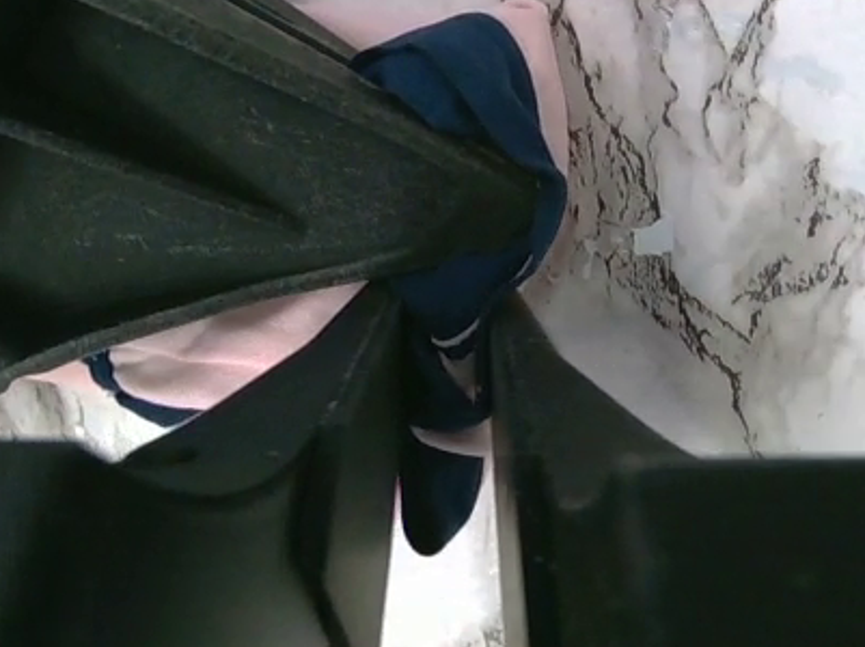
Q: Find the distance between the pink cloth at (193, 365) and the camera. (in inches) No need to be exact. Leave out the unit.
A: 6
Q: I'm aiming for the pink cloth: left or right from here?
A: left
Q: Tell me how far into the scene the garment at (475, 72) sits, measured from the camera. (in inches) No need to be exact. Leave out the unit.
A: 5
